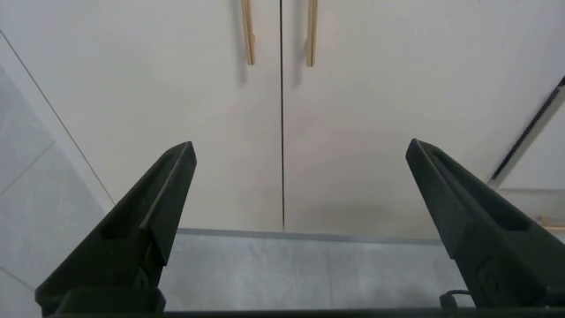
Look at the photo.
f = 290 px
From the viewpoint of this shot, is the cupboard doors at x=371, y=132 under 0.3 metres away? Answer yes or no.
No.
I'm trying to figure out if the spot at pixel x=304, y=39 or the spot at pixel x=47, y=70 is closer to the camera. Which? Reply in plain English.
It's the spot at pixel x=304, y=39.
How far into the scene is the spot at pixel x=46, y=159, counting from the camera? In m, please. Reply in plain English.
Its depth is about 0.506 metres.
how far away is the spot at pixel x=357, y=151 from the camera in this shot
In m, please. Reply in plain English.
0.486 metres, roughly.
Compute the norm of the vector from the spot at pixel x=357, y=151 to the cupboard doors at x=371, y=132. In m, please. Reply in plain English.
My estimate is 0.043 metres.
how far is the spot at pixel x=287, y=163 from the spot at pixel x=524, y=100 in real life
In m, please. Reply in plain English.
About 0.365 metres.
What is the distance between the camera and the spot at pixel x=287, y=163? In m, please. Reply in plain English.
0.517 metres from the camera.
